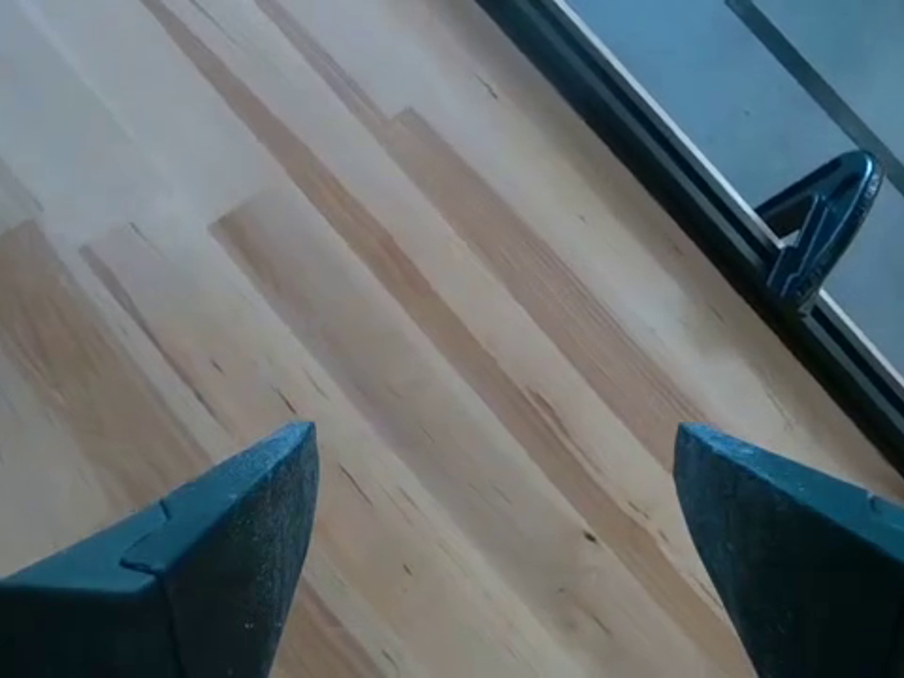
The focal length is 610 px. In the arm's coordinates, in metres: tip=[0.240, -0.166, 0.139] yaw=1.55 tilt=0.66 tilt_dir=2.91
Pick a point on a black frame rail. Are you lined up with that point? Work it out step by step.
Black frame rail: at (878, 402)
Spot straight below the gripper: (412, 487)
Gap right in the picture ≈ 0.222 m
Gap up in the picture ≈ 0.043 m
Picture right, in the arm's axes = (cos(yaw), sin(yaw)) = (cos(1.55), sin(1.55)) = (0.021, 1.000)
Picture up, in the arm's axes = (-sin(yaw), cos(yaw)) = (-1.000, 0.021)
Move = gap right × picture right + gap up × picture up = 0.222 × (0.021, 1.000) + 0.043 × (-1.000, 0.021) = (-0.038, 0.223) m
New position = tip + move = (0.240, -0.166) + (-0.038, 0.223) = (0.202, 0.057) m
Distance to move = √((-0.038)² + 0.223²) = 0.226 m
Lined up (within 0.02 m)? 0.226 ≥ 0.02, so no
